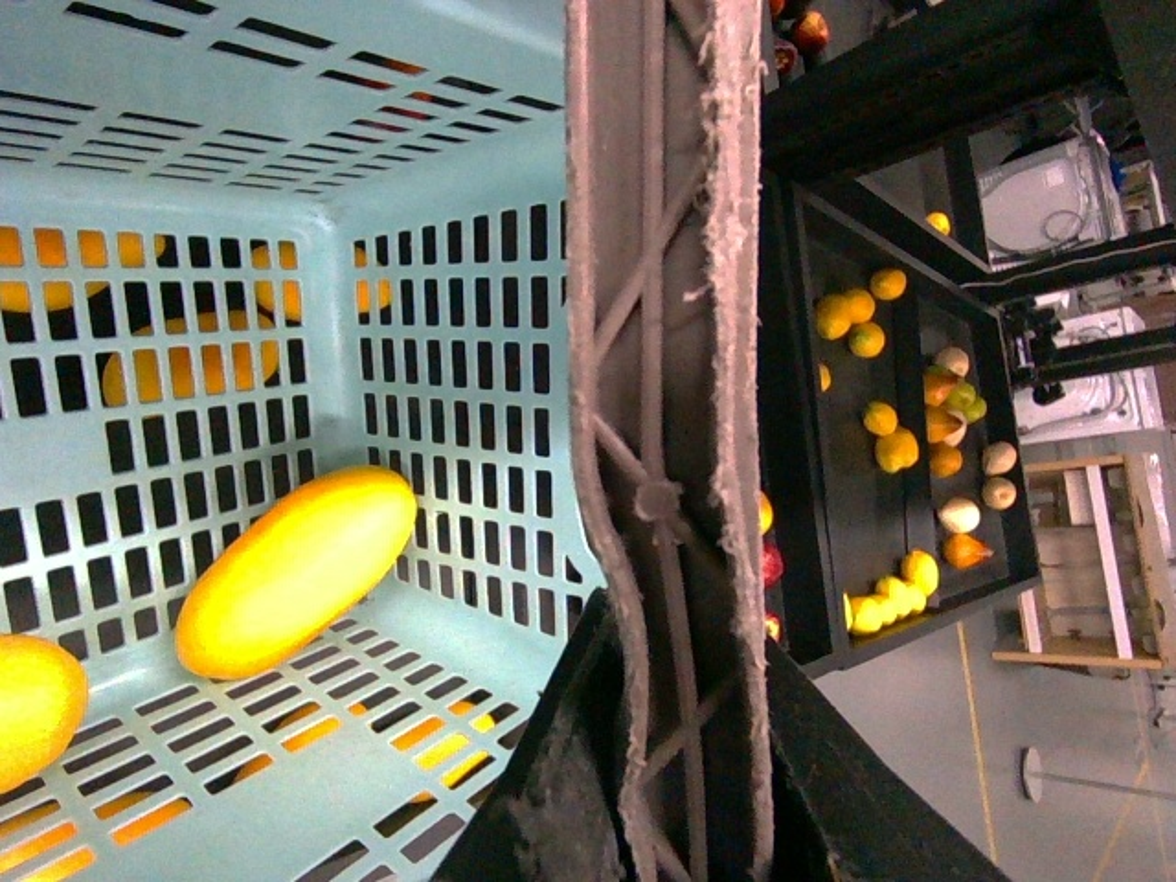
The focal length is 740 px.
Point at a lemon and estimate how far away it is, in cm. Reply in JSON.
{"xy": [28, 708], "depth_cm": 23.9}
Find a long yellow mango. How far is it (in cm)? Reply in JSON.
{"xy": [293, 570], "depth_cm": 30.1}
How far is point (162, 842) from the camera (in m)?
0.236
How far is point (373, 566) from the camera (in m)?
0.324
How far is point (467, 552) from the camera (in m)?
0.339
